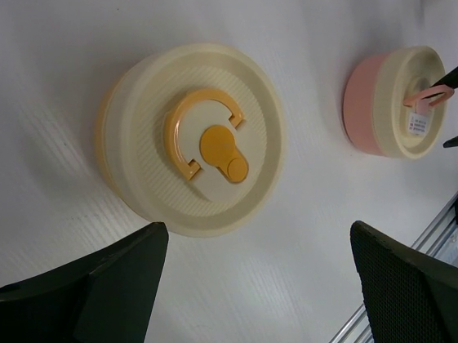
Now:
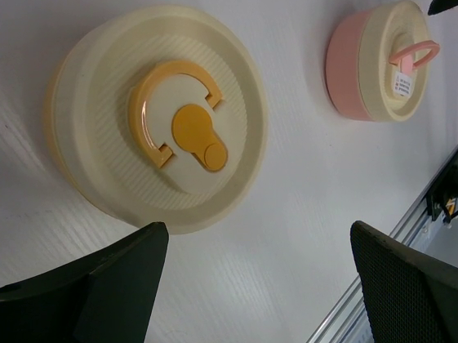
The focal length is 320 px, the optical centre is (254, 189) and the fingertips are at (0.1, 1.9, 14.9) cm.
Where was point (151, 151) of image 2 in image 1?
[181, 166]
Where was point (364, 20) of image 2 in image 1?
[380, 64]
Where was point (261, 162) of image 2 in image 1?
[279, 174]
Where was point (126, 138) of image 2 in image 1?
[161, 155]
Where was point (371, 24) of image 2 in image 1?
[386, 67]
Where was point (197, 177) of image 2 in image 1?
[221, 188]
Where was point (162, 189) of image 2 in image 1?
[190, 199]
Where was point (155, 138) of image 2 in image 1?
[185, 154]
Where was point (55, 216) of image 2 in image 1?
[101, 219]
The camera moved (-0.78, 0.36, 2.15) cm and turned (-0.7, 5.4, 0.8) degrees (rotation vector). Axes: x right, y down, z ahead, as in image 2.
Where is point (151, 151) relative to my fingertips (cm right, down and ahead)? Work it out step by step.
Same point in image 1: (181, 166)
Lens distortion: small
With the camera's turn undone = (181, 166) rotated by (0.7, -5.4, -0.8) degrees = (148, 163)
Parallax in y = 163 - 151 = 12 px
Pixels from centre = 163 - 189 = -26 px
Depth = (focal length * move down - pixels from centre * move ahead) / parallax = (320 * 0.36 - (-26) * 2.15) / 12 = (115.2 - (-55.9)) / 12 = 171.1 / 12 = 14.3 cm
Right of the camera = (x - centre x) * depth / focal length = (151 - 254) * 14.3 / 320 = -4.6 cm
Down from the camera = (y - centre y) * depth / focal length = (151 - 189) * 14.3 / 320 = -1.7 cm
From the fingertips = (right, down, depth) - fingertips = (-4.6, -1.7, 14.3) - (0.1, 1.9, 14.9) = (-4.7, -3.6, -0.6) cm
Is that point where the fingertips would close? no
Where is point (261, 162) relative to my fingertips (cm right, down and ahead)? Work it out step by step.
Same point in image 1: (279, 174)
Lens distortion: small
With the camera's turn undone = (279, 174) rotated by (0.7, -5.4, -0.8) degrees = (249, 170)
Parallax in x = 249 - 261 = -12 px
Pixels from centre = 249 - 254 = -5 px
Depth = (focal length * move right - pixels from centre * move ahead) / parallax = (320 * (-0.78) - (-5) * 2.15) / (-12) = (-249.6 - (-10.75)) / (-12) = -238.85 / (-12) = 19.9 cm
Right of the camera = (x - centre x) * depth / focal length = (261 - 254) * 19.9 / 320 = 0.4 cm
Down from the camera = (y - centre y) * depth / focal length = (162 - 189) * 19.9 / 320 = -1.7 cm
From the fingertips = (right, down, depth) - fingertips = (0.4, -1.7, 19.9) - (0.1, 1.9, 14.9) = (0.3, -3.6, 5.0) cm
Is that point where the fingertips would close? no
